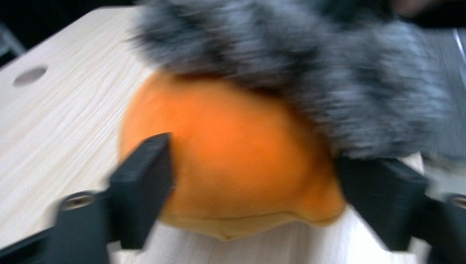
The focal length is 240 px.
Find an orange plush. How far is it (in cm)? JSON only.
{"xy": [256, 182], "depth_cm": 8.3}
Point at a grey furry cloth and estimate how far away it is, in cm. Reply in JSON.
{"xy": [352, 70], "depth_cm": 7.8}
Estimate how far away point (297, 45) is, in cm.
8.4
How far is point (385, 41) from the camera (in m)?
0.09
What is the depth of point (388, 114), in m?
0.07
